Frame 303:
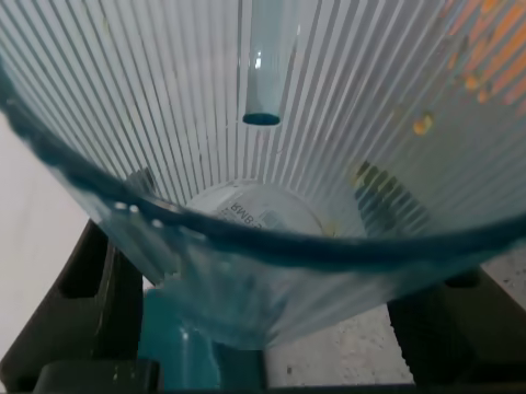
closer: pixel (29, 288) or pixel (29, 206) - Pixel (29, 206).
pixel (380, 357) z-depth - 27.1 cm.
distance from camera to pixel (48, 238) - 40.9 cm.
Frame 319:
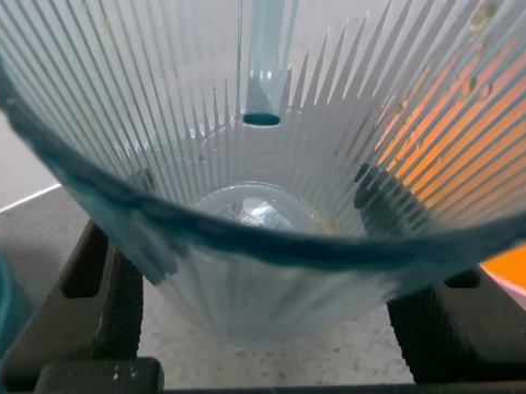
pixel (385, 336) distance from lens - 24.0 cm.
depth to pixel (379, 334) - 24.1 cm.
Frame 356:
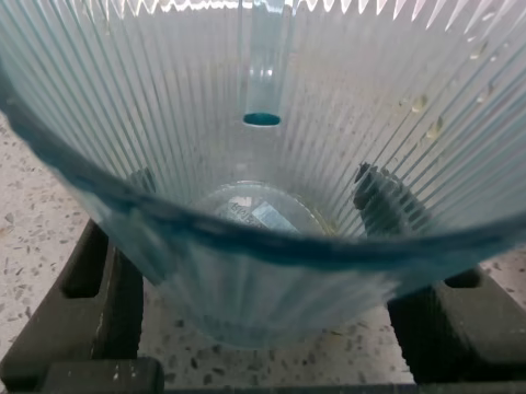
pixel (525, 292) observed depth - 14.8 cm.
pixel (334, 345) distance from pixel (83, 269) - 9.1 cm.
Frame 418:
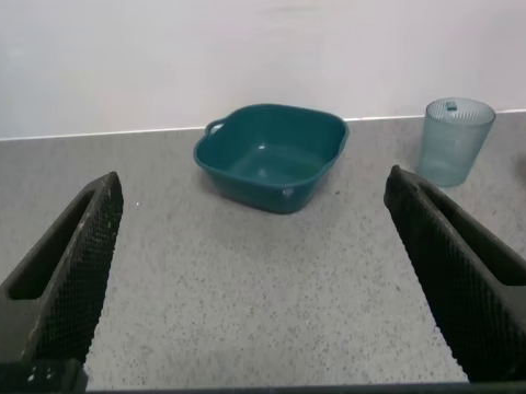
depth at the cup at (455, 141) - 50.3 cm.
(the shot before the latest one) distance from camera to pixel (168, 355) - 11.9 cm.
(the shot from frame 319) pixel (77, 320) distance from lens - 6.5 cm.
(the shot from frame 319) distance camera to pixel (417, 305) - 8.2 cm.
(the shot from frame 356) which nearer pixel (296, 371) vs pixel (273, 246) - Pixel (273, 246).
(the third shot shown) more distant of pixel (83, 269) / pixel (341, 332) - Pixel (341, 332).
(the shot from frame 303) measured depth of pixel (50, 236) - 41.0 cm.
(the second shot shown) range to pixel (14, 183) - 35.4 cm.
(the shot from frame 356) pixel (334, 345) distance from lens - 12.8 cm.
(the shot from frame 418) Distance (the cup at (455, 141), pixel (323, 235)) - 21.8 cm.
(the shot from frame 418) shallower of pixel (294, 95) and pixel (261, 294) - Pixel (261, 294).
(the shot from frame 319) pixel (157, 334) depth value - 26.5 cm.
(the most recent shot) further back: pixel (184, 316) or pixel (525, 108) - Pixel (525, 108).
